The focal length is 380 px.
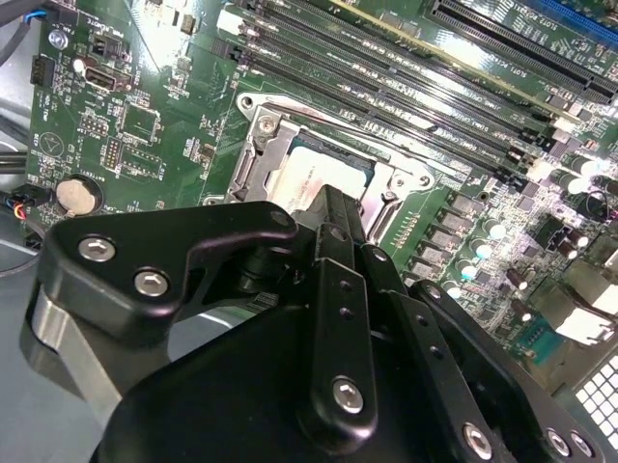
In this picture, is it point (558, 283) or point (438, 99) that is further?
point (558, 283)

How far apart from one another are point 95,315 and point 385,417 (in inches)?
2.23

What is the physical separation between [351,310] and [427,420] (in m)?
0.03

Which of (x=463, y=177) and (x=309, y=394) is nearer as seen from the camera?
(x=309, y=394)

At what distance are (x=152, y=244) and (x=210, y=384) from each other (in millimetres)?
32

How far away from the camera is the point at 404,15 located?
0.16 meters

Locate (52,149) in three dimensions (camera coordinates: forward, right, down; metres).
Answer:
(0.193, -0.130, -0.040)

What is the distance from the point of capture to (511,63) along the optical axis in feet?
0.55

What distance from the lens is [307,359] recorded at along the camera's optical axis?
0.233 ft

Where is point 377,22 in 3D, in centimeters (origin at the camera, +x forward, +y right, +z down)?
(16.3, 3.0, -8.9)

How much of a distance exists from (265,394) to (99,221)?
4.8 cm

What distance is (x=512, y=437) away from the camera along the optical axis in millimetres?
84

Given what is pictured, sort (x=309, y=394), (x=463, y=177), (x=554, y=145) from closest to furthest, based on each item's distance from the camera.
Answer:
1. (x=309, y=394)
2. (x=554, y=145)
3. (x=463, y=177)

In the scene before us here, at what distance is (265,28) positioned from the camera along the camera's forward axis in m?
0.16

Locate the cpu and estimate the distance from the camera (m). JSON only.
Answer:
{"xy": [312, 178], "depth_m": 0.187}

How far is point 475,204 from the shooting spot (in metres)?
0.20

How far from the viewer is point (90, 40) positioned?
0.17 meters

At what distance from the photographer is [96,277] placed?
0.218 feet
